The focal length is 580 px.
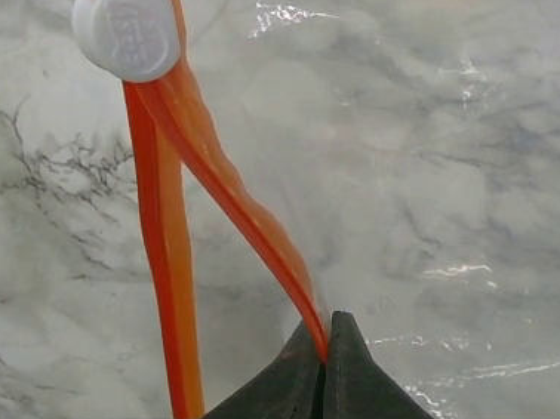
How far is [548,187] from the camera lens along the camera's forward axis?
254 millimetres

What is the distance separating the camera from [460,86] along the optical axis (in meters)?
0.27

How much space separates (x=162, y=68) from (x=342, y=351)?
0.06m

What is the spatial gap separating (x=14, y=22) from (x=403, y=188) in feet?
0.77

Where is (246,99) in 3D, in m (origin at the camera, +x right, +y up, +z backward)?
(-0.016, 0.055, -0.302)

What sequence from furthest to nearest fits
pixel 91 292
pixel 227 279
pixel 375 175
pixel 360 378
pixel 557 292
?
pixel 91 292 > pixel 227 279 > pixel 375 175 > pixel 557 292 > pixel 360 378

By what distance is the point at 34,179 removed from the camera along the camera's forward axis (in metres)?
0.34

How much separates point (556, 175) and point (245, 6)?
0.569 feet

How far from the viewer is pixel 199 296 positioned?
0.31 metres

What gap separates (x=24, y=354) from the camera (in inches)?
13.57

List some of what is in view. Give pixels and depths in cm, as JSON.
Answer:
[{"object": "zip-top bag", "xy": [544, 185], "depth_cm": 25.5}]

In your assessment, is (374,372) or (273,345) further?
(273,345)

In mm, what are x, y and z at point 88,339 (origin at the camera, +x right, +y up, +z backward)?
(-105, -72, -331)

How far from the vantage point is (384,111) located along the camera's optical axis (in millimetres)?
279

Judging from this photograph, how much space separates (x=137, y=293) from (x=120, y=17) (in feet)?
0.78

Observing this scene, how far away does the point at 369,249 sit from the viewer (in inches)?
11.05

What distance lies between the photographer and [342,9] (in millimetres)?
287

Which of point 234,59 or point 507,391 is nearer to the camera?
point 507,391
